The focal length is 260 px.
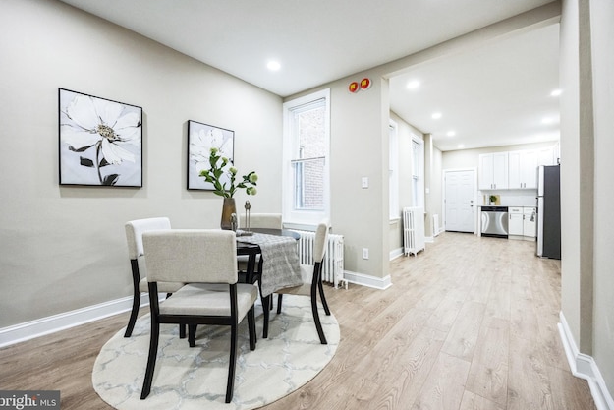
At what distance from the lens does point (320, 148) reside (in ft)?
12.4

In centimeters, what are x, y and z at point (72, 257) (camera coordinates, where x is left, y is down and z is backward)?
(194, 43, -213)

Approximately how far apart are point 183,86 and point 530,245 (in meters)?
7.68

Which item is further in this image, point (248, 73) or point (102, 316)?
point (248, 73)

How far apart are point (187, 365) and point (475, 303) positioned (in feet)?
8.86

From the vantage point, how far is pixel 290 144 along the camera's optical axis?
4.00 metres

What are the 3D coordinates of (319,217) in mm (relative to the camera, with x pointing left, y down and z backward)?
(-187, 181, -3730)

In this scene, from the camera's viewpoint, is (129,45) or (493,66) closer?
(129,45)

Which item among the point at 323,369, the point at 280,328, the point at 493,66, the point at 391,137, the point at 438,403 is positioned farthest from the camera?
the point at 391,137

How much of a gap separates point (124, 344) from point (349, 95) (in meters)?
3.39

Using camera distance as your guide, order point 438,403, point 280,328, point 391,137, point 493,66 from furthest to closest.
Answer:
1. point 391,137
2. point 493,66
3. point 280,328
4. point 438,403

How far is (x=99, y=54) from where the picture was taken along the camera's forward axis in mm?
2254

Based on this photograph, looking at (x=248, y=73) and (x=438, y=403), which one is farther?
(x=248, y=73)

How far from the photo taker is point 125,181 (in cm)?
238

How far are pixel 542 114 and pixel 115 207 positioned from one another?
6882 mm

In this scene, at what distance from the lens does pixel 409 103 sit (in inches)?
172

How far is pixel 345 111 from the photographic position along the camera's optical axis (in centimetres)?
336

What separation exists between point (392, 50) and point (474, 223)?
6.83 metres

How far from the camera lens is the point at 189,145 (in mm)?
2836

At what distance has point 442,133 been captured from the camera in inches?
245

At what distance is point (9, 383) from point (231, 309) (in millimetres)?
1365

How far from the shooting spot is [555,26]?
2416 mm

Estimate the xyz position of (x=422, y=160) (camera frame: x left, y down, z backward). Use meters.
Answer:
(-2.84, -1.09, -6.30)
